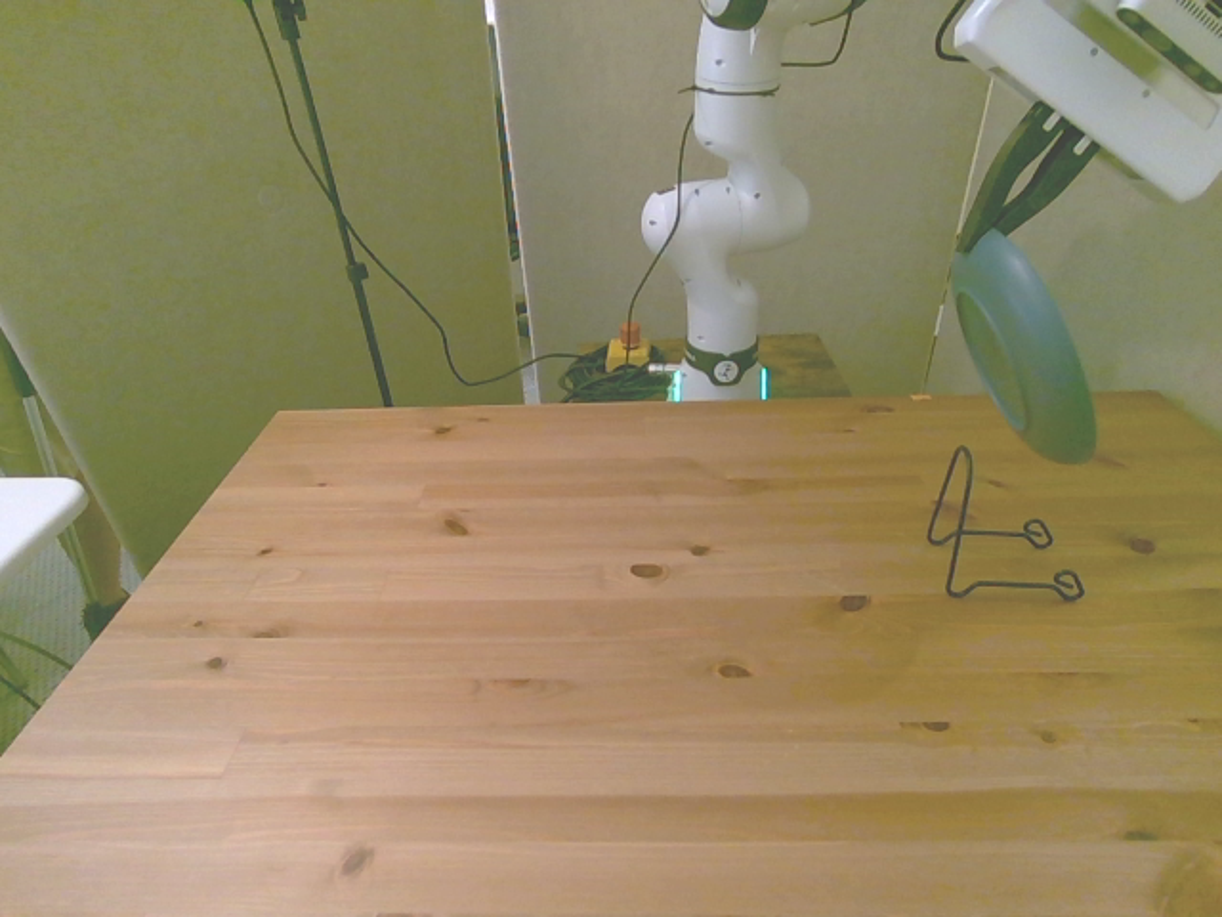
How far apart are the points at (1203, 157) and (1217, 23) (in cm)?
7.7
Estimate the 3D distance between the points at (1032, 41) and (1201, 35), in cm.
10.5
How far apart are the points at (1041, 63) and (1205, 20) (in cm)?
9.2
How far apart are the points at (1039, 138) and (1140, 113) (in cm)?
5.9
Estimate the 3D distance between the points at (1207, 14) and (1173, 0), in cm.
2.5
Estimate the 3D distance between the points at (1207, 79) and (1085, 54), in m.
0.08
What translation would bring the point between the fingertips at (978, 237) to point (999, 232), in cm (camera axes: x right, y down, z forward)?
0.8, 0.0, -1.3
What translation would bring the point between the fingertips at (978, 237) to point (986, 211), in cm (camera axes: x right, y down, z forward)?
-0.3, -1.3, -1.7
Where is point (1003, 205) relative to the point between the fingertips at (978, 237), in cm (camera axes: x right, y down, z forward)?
0.8, -1.7, -1.9
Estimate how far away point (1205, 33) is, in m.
0.47
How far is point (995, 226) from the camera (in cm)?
52.6
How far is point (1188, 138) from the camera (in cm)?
48.3
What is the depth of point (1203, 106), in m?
0.48
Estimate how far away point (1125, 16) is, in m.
0.47
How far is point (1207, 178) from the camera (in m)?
0.49
